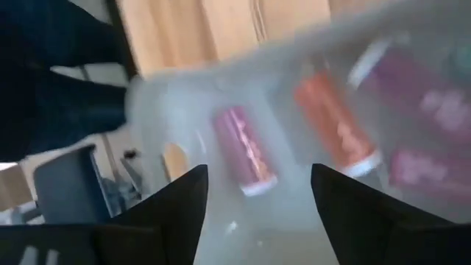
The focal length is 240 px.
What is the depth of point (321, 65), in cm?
15.3
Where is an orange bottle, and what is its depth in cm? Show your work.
Pixel: (347, 143)
Edges: (306, 79), (367, 173)
Apparent span = √((367 - 306)² + (173 - 79)²) = 112 px
Physical span ≈ 7.2 cm
Distance = focal length · physical span / apparent span = 240 · 7.2 / 112 = 15.4 cm
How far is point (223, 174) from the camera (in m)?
0.211
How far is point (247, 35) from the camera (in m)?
0.173
